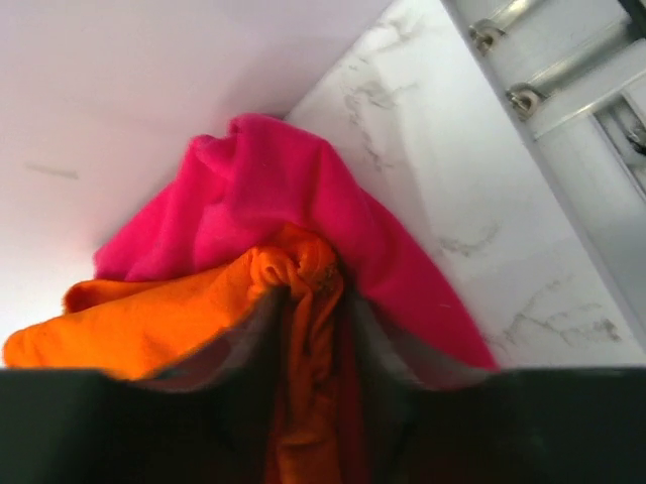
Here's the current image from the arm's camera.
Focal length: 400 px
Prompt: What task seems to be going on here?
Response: Picking up or handling cloth

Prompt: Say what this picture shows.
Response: It shows a close-up of pink and orange fabric bunched up at a dark gripper, beside a white marble-patterned surface.

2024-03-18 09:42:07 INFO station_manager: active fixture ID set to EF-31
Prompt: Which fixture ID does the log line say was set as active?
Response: The active fixture ID was set to EF-31.

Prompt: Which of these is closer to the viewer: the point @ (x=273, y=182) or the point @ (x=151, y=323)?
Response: Looks like the point @ (x=273, y=182).

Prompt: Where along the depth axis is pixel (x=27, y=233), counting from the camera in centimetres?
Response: Close to 21.8 cm.

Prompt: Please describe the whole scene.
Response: A bright pink cloth and an orange cloth are bunched together in front of a dark gripper at the bottom of the view. Behind them are a plain pale surface and a white surface with grey marble-like veins. Some metallic grey hardware is visible in the upper right.

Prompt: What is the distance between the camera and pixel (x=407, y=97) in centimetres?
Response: It's 14.5 cm away.

